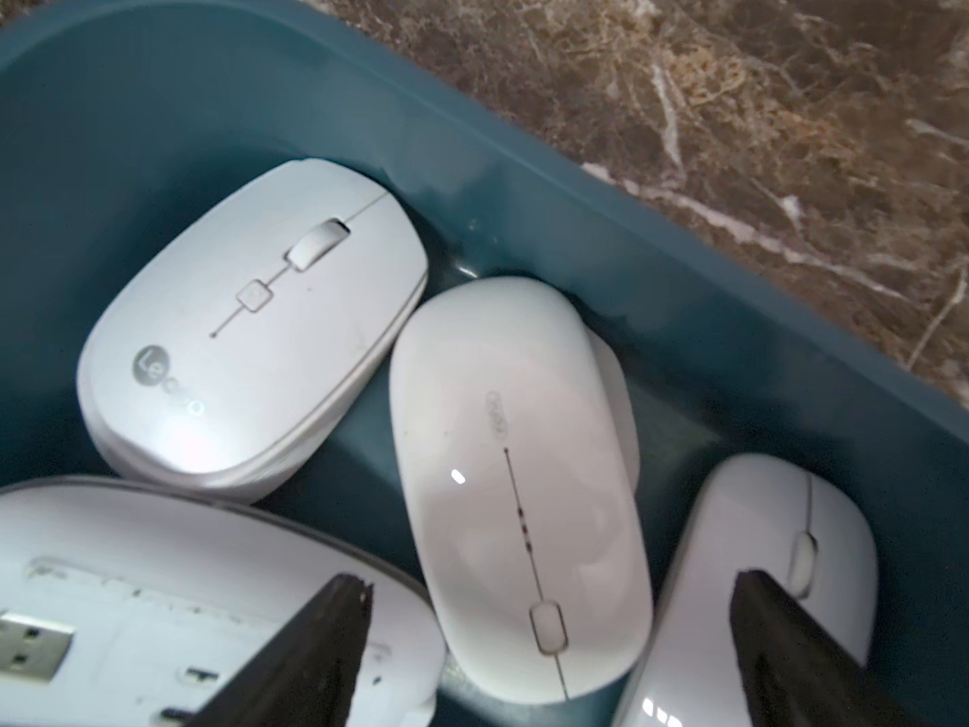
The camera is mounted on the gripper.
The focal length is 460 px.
Query: What is the lateral distance, with direction, from the gripper tips to the dark teal storage box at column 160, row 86?
Result: left 3 inches
Query: The dark teal storage box: how far above or below the gripper axis, as the wrist camera sees it?
Result: up 3 inches
Query: The white mouse at column 504, row 421 sits on which side of the fingers, left or right?
Result: left
Query: What forward distance along the tool axis separates the fingertips from the dark teal storage box?
Result: approximately 2 inches
